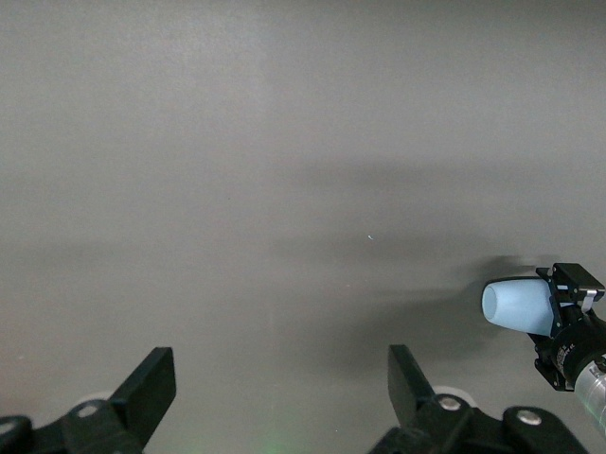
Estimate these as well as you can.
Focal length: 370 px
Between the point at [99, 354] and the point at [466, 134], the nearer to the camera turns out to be the point at [466, 134].
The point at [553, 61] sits 420 mm from the camera.
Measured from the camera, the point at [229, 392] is 577 mm away.
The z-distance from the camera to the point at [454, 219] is 484 mm.
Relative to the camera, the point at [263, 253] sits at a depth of 497 mm.
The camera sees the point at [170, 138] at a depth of 443 mm.
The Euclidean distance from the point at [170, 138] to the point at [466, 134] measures 360 mm.
